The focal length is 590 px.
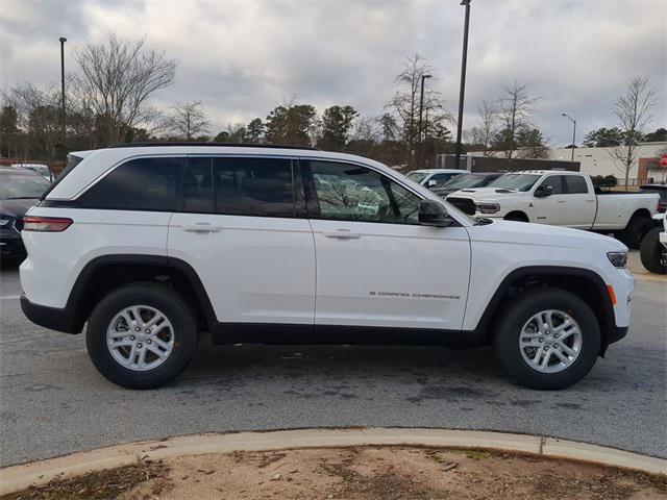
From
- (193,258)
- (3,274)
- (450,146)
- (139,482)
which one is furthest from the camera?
(450,146)

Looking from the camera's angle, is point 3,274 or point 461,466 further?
point 3,274

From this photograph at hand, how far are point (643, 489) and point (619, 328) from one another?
1.76 m

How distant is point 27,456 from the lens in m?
3.42

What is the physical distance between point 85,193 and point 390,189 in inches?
92.1

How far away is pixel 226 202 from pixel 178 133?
2425 centimetres

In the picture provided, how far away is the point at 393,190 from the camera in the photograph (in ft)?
15.2

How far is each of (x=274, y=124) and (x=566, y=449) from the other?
1151 inches

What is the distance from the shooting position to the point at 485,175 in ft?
53.3

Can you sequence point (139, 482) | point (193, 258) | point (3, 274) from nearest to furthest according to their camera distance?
point (139, 482)
point (193, 258)
point (3, 274)

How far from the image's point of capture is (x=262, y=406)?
4.24 m

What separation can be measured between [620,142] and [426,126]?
143 ft

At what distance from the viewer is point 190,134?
28312 mm

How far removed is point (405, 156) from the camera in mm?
28891

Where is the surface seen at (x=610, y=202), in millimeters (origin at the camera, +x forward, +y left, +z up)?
(13914, -6564, 1125)

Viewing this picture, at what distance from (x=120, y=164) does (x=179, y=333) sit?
139 cm

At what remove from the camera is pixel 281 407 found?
13.9ft

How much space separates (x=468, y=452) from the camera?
3521 mm

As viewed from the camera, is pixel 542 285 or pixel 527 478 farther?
pixel 542 285

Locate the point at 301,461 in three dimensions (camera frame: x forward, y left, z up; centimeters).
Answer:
(333, 18, -120)

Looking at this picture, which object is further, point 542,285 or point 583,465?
point 542,285

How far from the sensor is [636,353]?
5.84 meters

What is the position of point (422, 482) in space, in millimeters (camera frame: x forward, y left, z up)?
(3125, -475, -1241)
